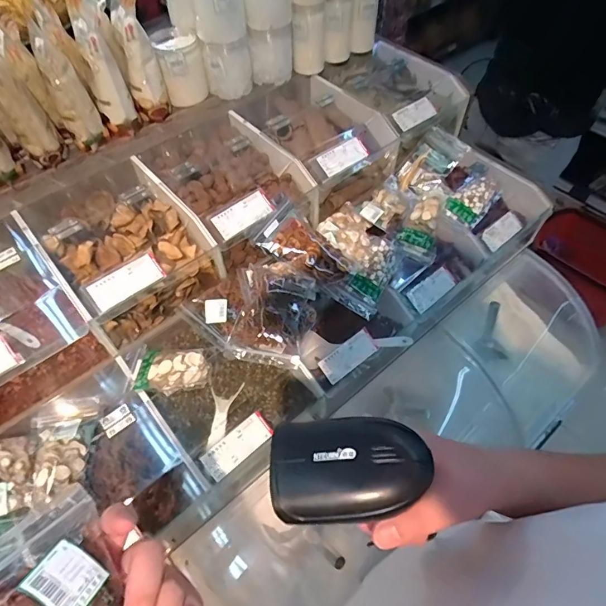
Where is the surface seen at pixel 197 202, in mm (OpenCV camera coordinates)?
(-169, -160, 695)

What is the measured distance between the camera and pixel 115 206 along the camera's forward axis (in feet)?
2.293

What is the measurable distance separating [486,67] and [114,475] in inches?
57.23

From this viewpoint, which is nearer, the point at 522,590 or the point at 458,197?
the point at 522,590

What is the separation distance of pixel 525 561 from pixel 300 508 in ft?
0.499

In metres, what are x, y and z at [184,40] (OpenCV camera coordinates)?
(-0.206, -0.459, 0.762)

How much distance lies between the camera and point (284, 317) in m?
0.597

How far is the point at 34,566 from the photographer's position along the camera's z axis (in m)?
0.243

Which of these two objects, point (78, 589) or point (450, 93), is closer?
point (78, 589)

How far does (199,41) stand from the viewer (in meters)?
0.751

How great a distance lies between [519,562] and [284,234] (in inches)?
19.25

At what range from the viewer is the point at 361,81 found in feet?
2.837

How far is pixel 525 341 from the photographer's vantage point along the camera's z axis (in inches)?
39.74

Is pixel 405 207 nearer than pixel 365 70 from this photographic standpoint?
Yes

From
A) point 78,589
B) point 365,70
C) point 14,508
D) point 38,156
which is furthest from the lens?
point 365,70

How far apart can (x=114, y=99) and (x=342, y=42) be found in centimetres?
44.9

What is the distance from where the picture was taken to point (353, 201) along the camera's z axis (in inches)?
31.65

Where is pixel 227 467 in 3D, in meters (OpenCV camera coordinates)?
(-0.098, 0.214, 0.569)

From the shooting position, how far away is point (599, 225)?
176.1 cm

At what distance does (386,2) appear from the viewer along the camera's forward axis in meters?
2.306

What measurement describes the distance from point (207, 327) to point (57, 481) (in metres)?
0.261

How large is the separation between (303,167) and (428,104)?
0.288 meters

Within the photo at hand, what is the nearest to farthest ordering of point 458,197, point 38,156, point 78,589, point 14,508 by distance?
point 78,589, point 14,508, point 38,156, point 458,197
